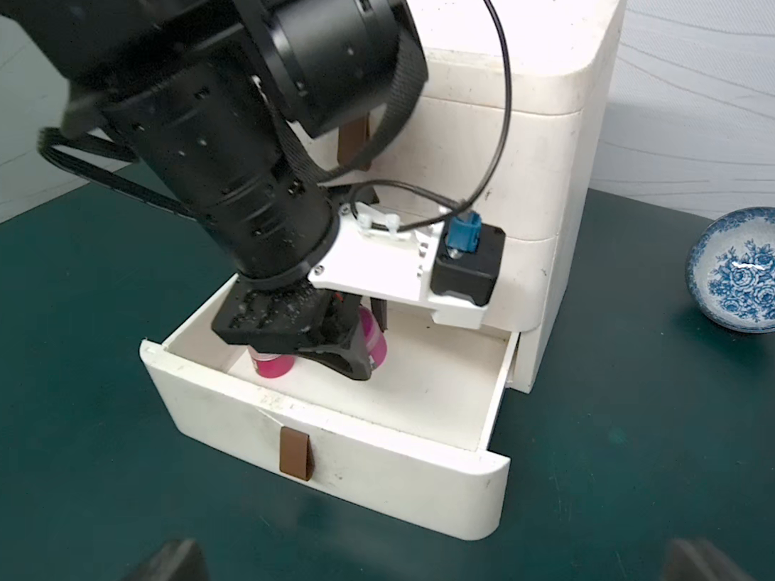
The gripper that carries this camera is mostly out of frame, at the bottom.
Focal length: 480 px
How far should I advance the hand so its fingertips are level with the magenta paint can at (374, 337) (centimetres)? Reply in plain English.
The forward offset of the magenta paint can at (374, 337) from the gripper's fingertips along the gripper's axis is 22.0 cm.
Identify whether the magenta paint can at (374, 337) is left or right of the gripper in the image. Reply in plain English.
To bring the tool in line with the magenta paint can at (374, 337), nudge it left.
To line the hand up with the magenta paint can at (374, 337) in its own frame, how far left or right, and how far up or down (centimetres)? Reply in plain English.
The alignment correction needed for the magenta paint can at (374, 337) in the gripper frame is 3.2 cm left and 8.0 cm down.
